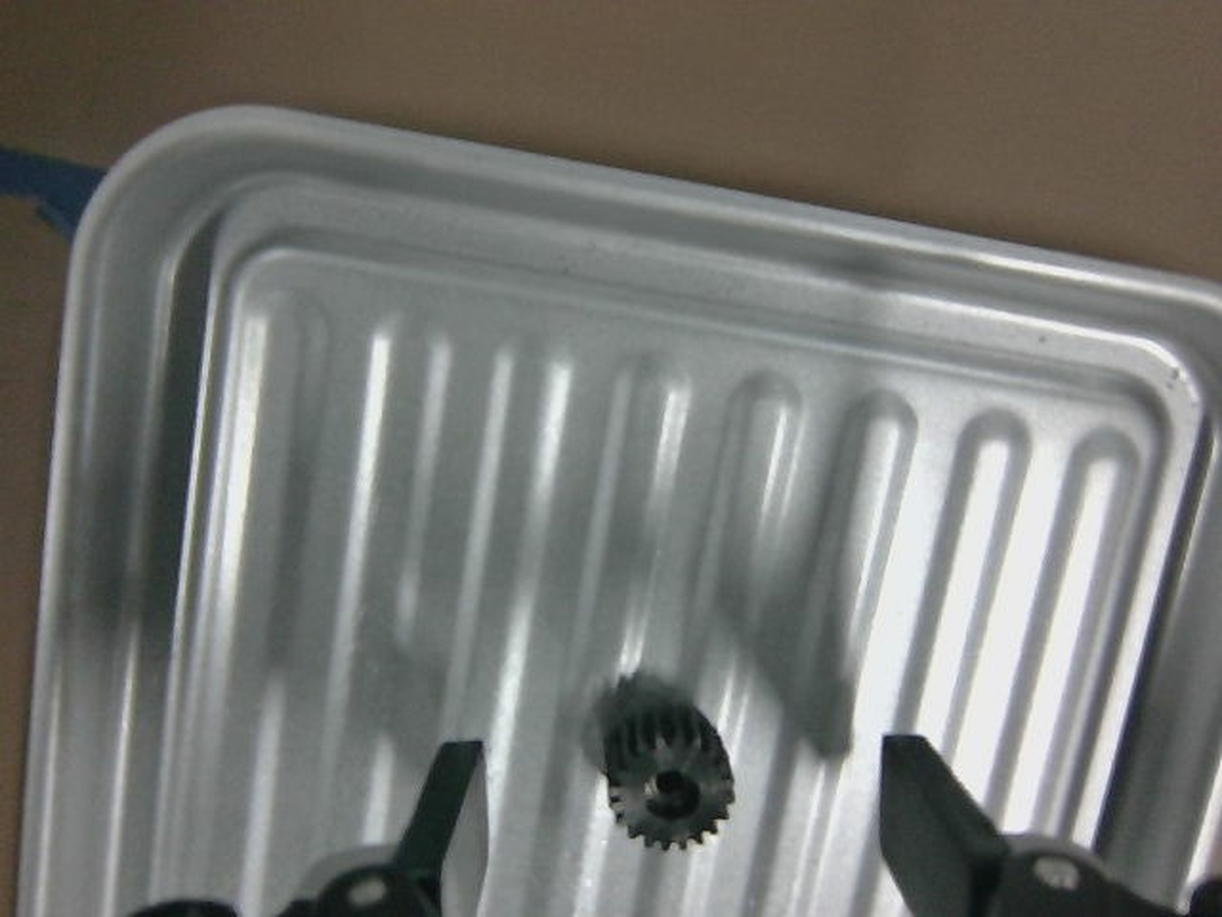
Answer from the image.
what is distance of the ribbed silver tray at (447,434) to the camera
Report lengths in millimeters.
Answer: It's 150 millimeters away.
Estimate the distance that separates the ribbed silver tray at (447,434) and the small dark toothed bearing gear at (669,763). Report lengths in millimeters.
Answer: approx 66 millimeters
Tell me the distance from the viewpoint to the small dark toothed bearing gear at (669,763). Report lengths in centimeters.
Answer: 15 centimeters or so.
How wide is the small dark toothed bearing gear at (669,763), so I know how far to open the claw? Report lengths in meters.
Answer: 0.02 meters wide.
